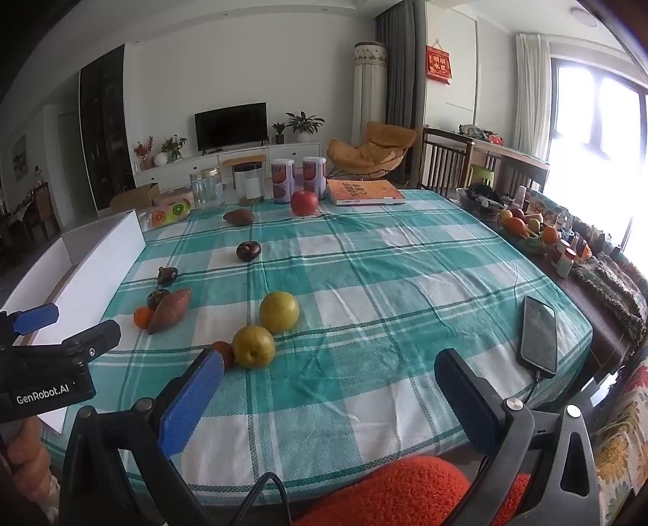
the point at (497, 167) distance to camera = 2.4 m
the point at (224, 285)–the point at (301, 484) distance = 0.3 m
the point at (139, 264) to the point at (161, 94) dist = 3.0 m
